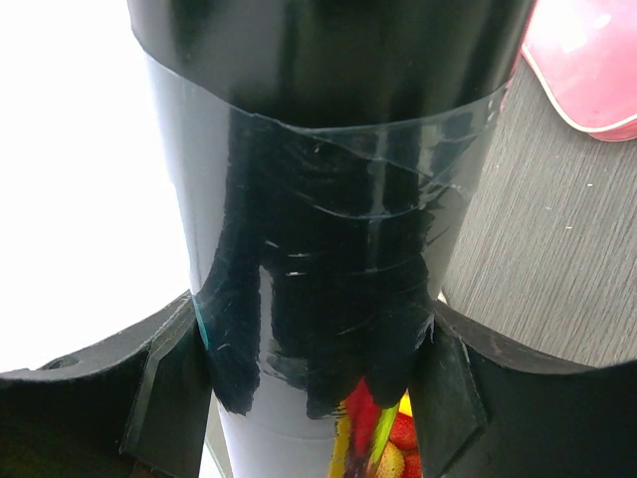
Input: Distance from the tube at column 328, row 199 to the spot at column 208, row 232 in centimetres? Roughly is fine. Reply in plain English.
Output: That's roughly 3 cm.
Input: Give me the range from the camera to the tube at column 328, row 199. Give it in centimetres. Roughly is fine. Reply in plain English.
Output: About 7 cm.
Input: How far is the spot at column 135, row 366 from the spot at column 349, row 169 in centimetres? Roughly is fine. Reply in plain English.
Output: Close to 5 cm.
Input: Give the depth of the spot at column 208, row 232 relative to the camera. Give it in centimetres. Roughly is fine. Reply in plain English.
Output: Close to 8 cm.
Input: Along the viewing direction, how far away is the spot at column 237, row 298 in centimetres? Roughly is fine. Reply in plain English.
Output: The camera is 8 cm from the spot at column 237, row 298.
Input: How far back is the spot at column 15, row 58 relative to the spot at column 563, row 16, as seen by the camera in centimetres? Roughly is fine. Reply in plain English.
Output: 18 cm, approximately.
